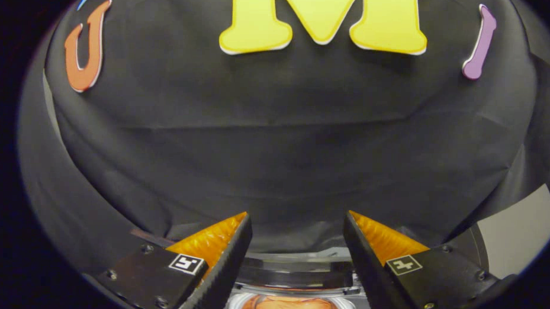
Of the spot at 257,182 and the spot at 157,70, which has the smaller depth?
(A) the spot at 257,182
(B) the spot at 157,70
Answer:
(B)
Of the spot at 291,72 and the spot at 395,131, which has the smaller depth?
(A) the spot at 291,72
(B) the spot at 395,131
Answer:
(A)
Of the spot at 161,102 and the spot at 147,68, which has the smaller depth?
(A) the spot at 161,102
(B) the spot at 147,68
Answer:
(B)
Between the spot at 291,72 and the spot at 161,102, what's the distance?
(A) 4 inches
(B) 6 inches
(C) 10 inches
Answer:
(C)
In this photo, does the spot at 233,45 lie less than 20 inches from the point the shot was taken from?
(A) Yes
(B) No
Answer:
(A)
